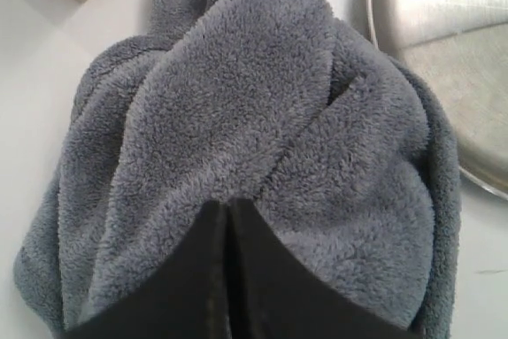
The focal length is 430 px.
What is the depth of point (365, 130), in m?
0.197
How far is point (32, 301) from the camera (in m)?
0.244
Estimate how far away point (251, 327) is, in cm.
6.0
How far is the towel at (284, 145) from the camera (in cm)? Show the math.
Real span ≈ 19.7 cm
Opposite edges: (69, 126), (457, 161)
Apparent span = √((457 − 69)² + (161 − 126)²) = 390 px
Distance from the camera = focal length × real span / apparent span = 430 × 19.7 / 390 = 21.7 cm
